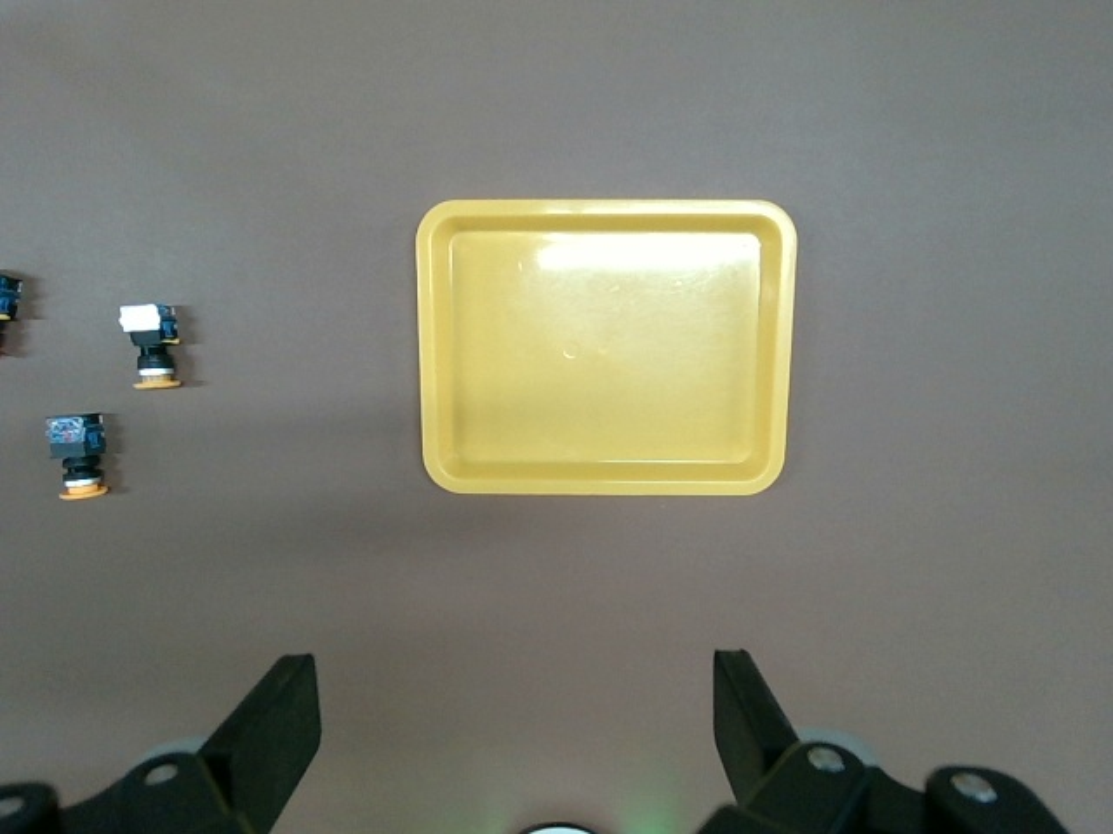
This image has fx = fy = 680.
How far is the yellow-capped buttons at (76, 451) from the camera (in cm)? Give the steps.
Actual size ≈ 8.2 cm
Edges: (73, 413), (82, 500)
Apparent size = √((82 - 73)² + (500 - 413)²) = 87 px
Depth = focal length · actual size / apparent size = 680 · 8.2 / 87 = 64.1 cm
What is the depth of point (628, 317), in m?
0.622
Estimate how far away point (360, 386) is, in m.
0.640
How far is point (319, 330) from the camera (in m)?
0.632
